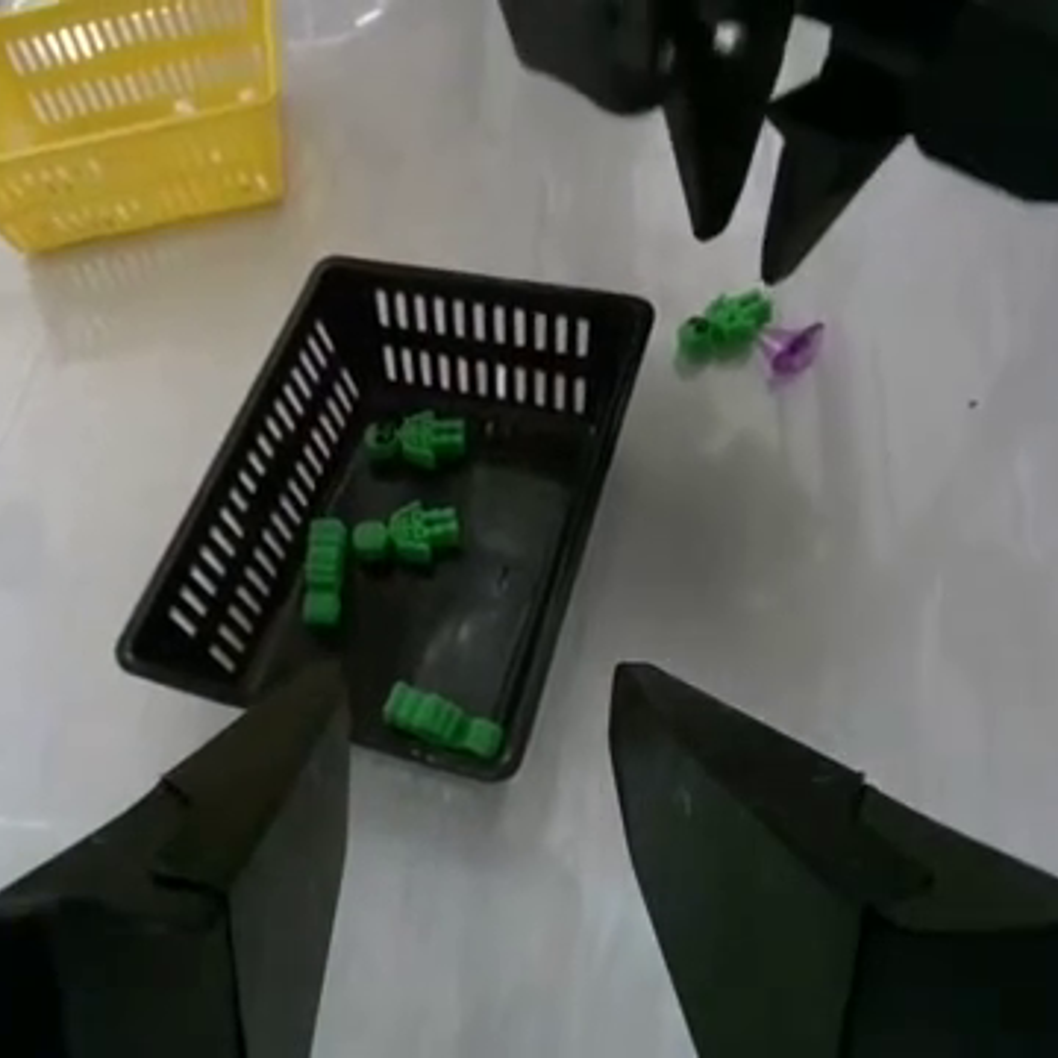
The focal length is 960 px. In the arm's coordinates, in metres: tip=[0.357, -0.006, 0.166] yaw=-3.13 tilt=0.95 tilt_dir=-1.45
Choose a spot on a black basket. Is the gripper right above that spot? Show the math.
Black basket: at (257, 515)
Spot straight below the gripper: (539, 966)
Gap right in the picture ~ -0.076 m
Gap up in the picture ~ 0.126 m
Picture right, in the arm's axes = (cos(yaw), sin(yaw)) = (cos(-3.13), sin(-3.13)) = (-1.000, -0.012)
Picture up, in the arm's axes = (-sin(yaw), cos(yaw)) = (0.012, -1.000)
Move = gap right * picture right + gap up * picture up = -0.076 * (-1.000, -0.012) + 0.126 * (0.012, -1.000) = (0.078, -0.125) m
New position = tip + move = (0.357, -0.006) + (0.078, -0.125) = (0.435, -0.131) m
Distance to move = sqrt(0.078**2 + (-0.125)**2) = 0.147 m
Lined up (within 0.02 m)? 0.147 >= 0.02, so no
